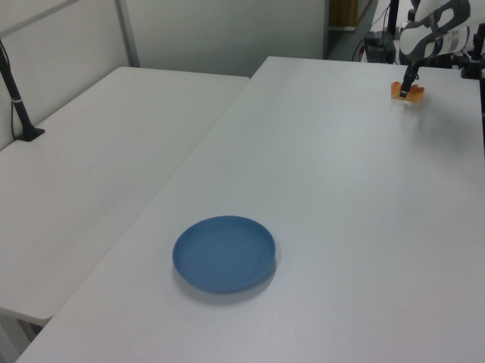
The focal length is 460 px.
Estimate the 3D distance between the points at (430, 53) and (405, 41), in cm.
7.4
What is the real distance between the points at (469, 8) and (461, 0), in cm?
2.8
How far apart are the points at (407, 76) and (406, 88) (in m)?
0.048
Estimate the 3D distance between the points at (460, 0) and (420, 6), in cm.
24.0
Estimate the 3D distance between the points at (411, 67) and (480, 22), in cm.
36.4
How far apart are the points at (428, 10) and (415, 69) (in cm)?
20.4
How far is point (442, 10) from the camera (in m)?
1.108
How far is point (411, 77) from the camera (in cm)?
141.9
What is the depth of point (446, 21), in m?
1.101
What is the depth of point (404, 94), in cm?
149.0
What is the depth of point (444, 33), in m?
1.128
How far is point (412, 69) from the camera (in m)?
1.430
